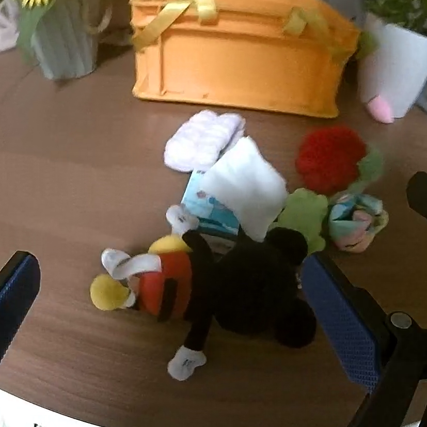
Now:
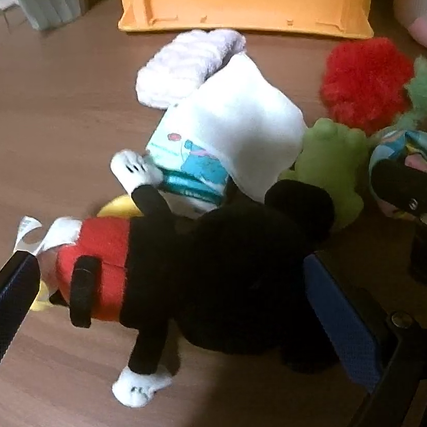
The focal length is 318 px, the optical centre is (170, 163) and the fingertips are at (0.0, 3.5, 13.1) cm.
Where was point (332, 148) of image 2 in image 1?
[306, 207]
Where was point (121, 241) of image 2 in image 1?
[186, 268]
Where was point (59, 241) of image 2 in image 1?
[145, 269]
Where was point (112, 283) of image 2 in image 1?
[182, 295]
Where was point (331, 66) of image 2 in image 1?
[307, 147]
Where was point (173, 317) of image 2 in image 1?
[214, 314]
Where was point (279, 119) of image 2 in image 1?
[271, 185]
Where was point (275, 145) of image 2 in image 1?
[268, 202]
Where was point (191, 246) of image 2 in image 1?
[226, 268]
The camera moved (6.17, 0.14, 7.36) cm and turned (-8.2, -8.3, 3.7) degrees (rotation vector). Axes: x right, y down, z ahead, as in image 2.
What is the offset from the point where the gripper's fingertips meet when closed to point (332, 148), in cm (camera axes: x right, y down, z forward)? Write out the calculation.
Same point in image 1: (306, 207)
Lens distortion: large, but it mostly cancels out here
Without the rotation = (306, 207) rotated by (8.2, 8.3, -3.7) degrees = (364, 152)
Parallax in x = 364 - 332 = 32 px
Pixels from centre = 364 - 170 = 194 px
Depth = (focal length · move right - pixels from centre · move ahead) / parallax = (318 · 6.17 - 194 · 7.36) / 32 = (1962.06 - 1427.84) / 32 = 534.22 / 32 = 16.7 cm
Right of the camera ≈ 9.4 cm
Down from the camera ≈ -0.8 cm
Offset = (right, down, depth) - fingertips = (9.4, -0.8, 16.7) - (0.0, 3.5, 13.1) = (9.4, -4.3, 3.6) cm
Is that point where the fingertips would close? no
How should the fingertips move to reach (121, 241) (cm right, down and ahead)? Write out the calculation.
Same point in image 1: (186, 268)
Lens distortion: small
Without the rotation = (186, 268) rotated by (8.2, 8.3, -3.7) degrees = (237, 218)
Parallax in x = 237 - 121 = 116 px
Pixels from centre = 237 - 170 = 67 px
Depth = (focal length · move right - pixels from centre · move ahead) / parallax = (318 · 6.17 - 67 · 7.36) / 116 = (1962.06 - 493.12) / 116 = 1468.94 / 116 = 12.7 cm
Right of the camera = (x - centre x) · depth / focal length = (121 - 170) · 12.7 / 318 = -2.0 cm
Down from the camera = (y - centre y) · depth / focal length = (241 - 163) · 12.7 / 318 = 3.1 cm
Offset = (right, down, depth) - fingertips = (-2.0, 3.1, 12.7) - (0.0, 3.5, 13.1) = (-2.0, -0.4, -0.4) cm
Is that point where the fingertips would close? maybe
